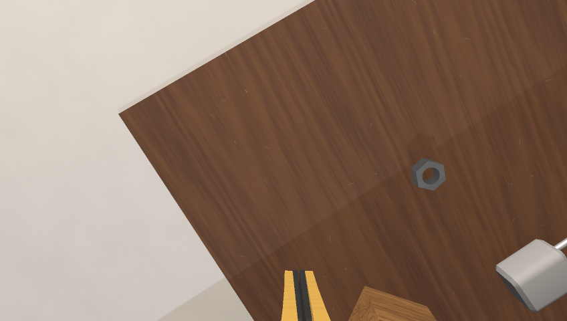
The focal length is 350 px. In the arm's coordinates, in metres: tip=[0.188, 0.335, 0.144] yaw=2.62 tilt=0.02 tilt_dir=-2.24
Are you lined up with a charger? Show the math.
Charger: pixel (535, 274)
Going straight down, the gripper lands at: (286, 188)
Gap right in the picture: about 0.173 m
Gap up in the picture: about -0.050 m
Picture right, in the arm's axes = (cos(yaw), sin(yaw)) = (cos(2.62), sin(2.62)) = (-0.867, 0.498)
Picture up, in the arm's axes = (-sin(yaw), cos(yaw)) = (-0.498, -0.867)
Move = gap right * picture right + gap up * picture up = 0.173 * (-0.867, 0.498) + (-0.050) * (-0.498, -0.867) = (-0.125, 0.130) m
New position = tip + move = (0.188, 0.335) + (-0.125, 0.130) = (0.063, 0.465) m
Distance to move = sqrt((-0.125)^2 + 0.130^2) = 0.180 m
Lined up (within 0.02 m)? 0.180 >= 0.02, so no
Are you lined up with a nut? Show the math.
Nut: pixel (433, 180)
Going straight down, the gripper lands at: (286, 188)
Gap right in the picture: about 0.103 m
Gap up in the picture: about 0.010 m
Picture right, in the arm's axes = (cos(yaw), sin(yaw)) = (cos(2.62), sin(2.62)) = (-0.867, 0.498)
Picture up, in the arm's axes = (-sin(yaw), cos(yaw)) = (-0.498, -0.867)
Move = gap right * picture right + gap up * picture up = 0.103 * (-0.867, 0.498) + 0.010 * (-0.498, -0.867) = (-0.094, 0.043) m
New position = tip + move = (0.188, 0.335) + (-0.094, 0.043) = (0.094, 0.378) m
Distance to move = sqrt((-0.094)^2 + 0.043^2) = 0.103 m
Lined up (within 0.02 m)? 0.103 >= 0.02, so no
